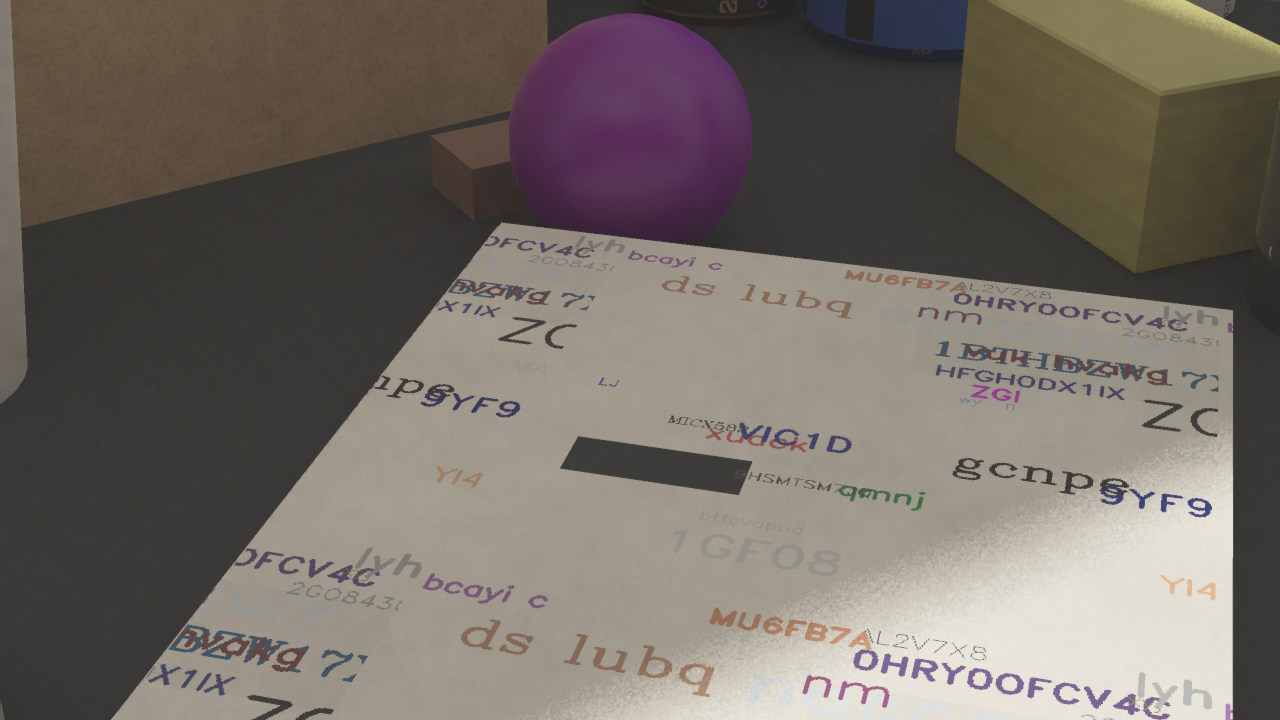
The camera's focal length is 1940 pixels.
**Question:** Estimate the distance from the camera to the ball @ (630, 131).
**Answer:** In this image, the depth of the ball @ (630, 131) is roughly 0.425 m.

**Question:** Along the viewing direction, how far away is the point at (665, 375)?
**Answer:** Along the camera's viewing axis, the point at (665, 375) is 0.371 m out.

**Question:** I want to know how far the point at (845, 546) is from the ball @ (630, 131).
**Answer:** The actual distance between the point at (845, 546) and the ball @ (630, 131) is close to 0.136 m.

**Question:** Estimate how far from the lens the point at (425, 307) is.
**Answer:** Relative to the camera, the point at (425, 307) sits at a depth of 0.439 m.

